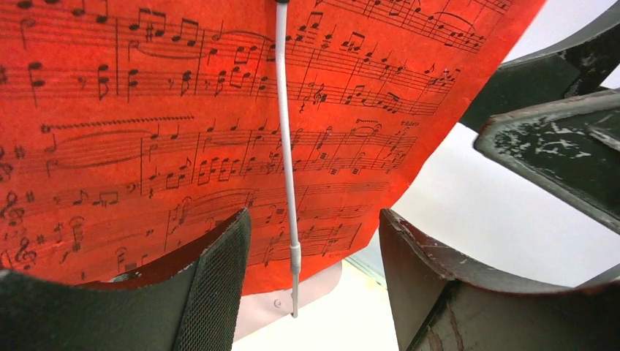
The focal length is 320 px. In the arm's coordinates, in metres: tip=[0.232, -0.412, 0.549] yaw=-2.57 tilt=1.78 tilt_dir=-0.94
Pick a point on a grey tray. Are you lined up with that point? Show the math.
Grey tray: pixel (322, 281)
Where the gripper would land if it went straight down: (281, 311)
Error right in the image ≈ 0.028 m
Error up in the image ≈ 0.026 m
Image right, in the arm's axes = (cos(yaw), sin(yaw)) = (cos(-2.57), sin(-2.57)) = (-0.841, -0.541)
Image up, in the arm's axes = (-sin(yaw), cos(yaw)) = (0.541, -0.841)
Move = error right * image right + error up * image up = 0.028 * (-0.841, -0.541) + 0.026 * (0.541, -0.841) = (-0.009, -0.037) m
Target = tip + move = (0.232, -0.412) + (-0.009, -0.037) = (0.223, -0.449) m
Distance to move = sqrt((-0.009)^2 + (-0.037)^2) = 0.038 m
Lined up (within 0.02 m)? 0.038 >= 0.02, so no
